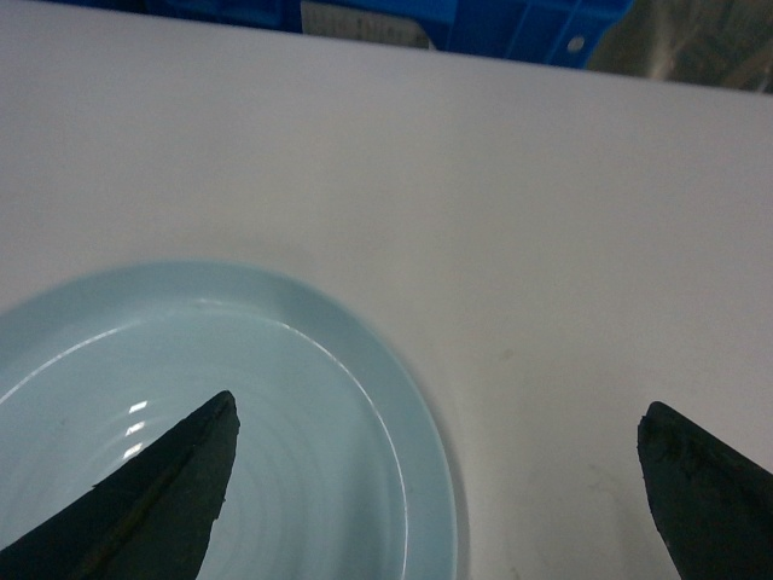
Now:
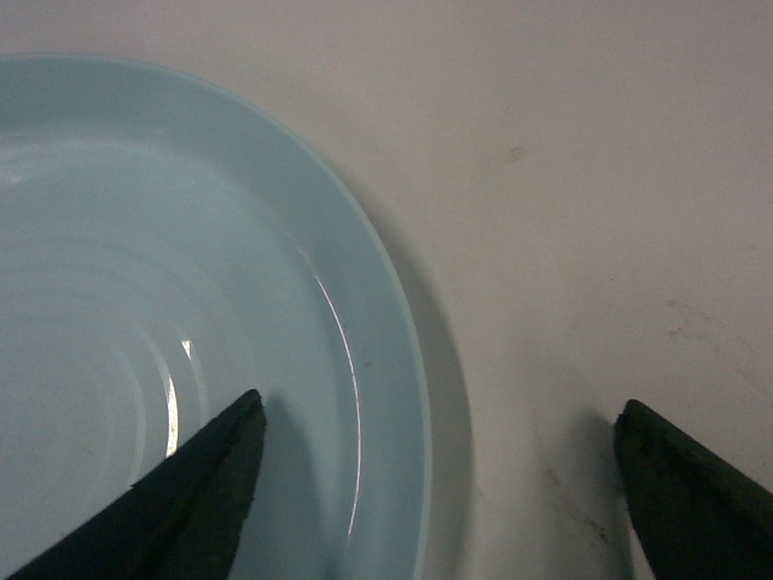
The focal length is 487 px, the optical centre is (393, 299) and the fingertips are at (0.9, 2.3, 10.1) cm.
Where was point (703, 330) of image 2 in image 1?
[609, 486]
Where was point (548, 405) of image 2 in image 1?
[517, 527]
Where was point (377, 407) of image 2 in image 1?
[416, 518]
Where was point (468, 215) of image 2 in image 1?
[476, 395]
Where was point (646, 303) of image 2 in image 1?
[578, 465]
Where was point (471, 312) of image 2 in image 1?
[474, 460]
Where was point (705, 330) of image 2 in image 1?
[611, 487]
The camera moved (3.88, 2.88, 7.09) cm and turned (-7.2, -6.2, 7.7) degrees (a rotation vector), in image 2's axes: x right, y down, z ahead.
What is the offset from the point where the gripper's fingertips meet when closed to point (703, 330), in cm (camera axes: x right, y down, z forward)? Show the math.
In image 1: (609, 486)
Lens distortion: small
Corrected for the turn = (609, 486) rotated by (7.2, 6.2, -7.7) degrees = (686, 393)
Shift in y = 393 - 330 = 63 px
Pixels from centre = 393 - 299 = 94 px
Depth = (focal length · move down - pixels from centre · move ahead) / shift = (487 · 2.88 - 94 · 7.09) / 63 = (1402.56 - 666.46) / 63 = 736.1 / 63 = 11.7 cm
Right of the camera = (x - centre x) · depth / focal length = (703 - 393) · 11.7 / 487 = 7.4 cm
Down from the camera = (y - centre y) · depth / focal length = (330 - 299) · 11.7 / 487 = 0.7 cm
From the fingertips = (right, down, depth) - fingertips = (7.4, 0.7, 11.7) - (0.9, 2.3, 10.1) = (6.5, -1.6, 1.6) cm
Between the fingers? no
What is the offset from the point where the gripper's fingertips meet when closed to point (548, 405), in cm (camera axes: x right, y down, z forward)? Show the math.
In image 1: (517, 527)
Lens distortion: small
Corrected for the turn = (517, 527) rotated by (7.2, 6.2, -7.7) degrees = (593, 442)
Shift in x = 593 - 548 = 45 px
Pixels from centre = 593 - 393 = 200 px
Depth = (focal length · move right - pixels from centre · move ahead) / shift = (487 · 3.88 - 200 · 7.09) / 45 = (1889.56 - 1418) / 45 = 471.56 / 45 = 10.5 cm
Right of the camera = (x - centre x) · depth / focal length = (548 - 393) · 10.5 / 487 = 3.3 cm
Down from the camera = (y - centre y) · depth / focal length = (405 - 299) · 10.5 / 487 = 2.3 cm
From the fingertips = (right, down, depth) - fingertips = (3.3, 2.3, 10.5) - (0.9, 2.3, 10.1) = (2.4, 0.0, 0.4) cm
Between the fingers? maybe
